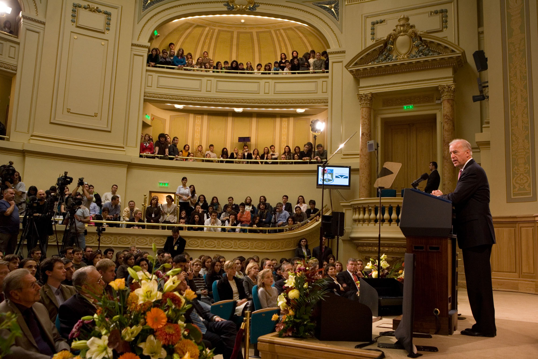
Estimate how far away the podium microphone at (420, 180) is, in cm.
468.0
